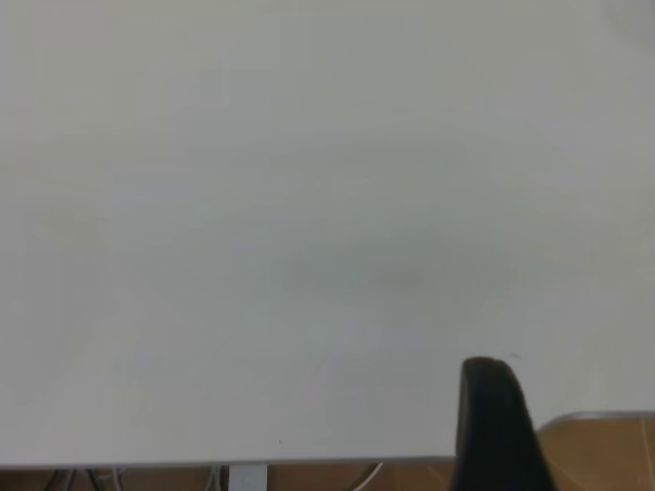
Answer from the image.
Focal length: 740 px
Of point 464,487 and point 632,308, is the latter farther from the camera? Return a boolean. true
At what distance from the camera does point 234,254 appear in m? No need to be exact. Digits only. 0.51
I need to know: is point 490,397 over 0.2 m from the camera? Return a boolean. false
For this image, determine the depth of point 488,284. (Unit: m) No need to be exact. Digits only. 0.49
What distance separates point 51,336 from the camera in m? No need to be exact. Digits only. 0.49
